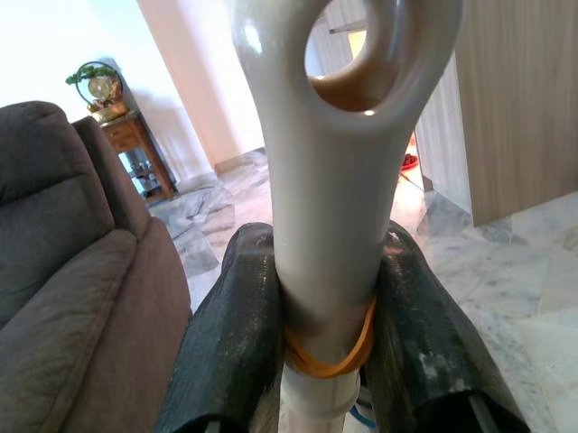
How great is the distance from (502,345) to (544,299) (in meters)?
0.201

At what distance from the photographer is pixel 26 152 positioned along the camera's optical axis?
34.73 inches

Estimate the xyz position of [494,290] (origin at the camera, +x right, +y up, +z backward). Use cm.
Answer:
(59.9, -22.2, -108.1)

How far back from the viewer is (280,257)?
0.067 m

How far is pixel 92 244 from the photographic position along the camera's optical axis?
936 millimetres

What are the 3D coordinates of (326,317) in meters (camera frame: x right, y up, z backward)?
(0.006, -0.019, -0.069)

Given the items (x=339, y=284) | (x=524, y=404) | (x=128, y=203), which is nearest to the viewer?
(x=339, y=284)

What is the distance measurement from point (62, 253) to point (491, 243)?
4.300 ft

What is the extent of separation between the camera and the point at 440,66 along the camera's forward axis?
0.069 metres

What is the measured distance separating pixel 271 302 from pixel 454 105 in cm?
134.3

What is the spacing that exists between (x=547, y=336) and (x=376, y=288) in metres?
1.094

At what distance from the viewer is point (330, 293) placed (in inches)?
2.59

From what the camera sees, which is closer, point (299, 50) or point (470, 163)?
point (299, 50)

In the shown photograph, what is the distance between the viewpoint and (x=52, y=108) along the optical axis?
94.8cm

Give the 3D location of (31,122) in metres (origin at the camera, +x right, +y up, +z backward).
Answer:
(-0.641, 0.231, -0.891)

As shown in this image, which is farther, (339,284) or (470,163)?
(470,163)

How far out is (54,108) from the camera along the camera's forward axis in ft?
3.121

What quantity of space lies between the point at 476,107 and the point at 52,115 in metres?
1.250

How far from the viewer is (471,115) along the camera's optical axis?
1202mm

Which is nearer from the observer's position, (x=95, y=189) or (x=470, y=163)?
(x=95, y=189)

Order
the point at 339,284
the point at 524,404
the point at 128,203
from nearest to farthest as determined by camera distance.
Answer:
the point at 339,284 → the point at 524,404 → the point at 128,203

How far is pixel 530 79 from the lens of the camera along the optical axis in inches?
46.38
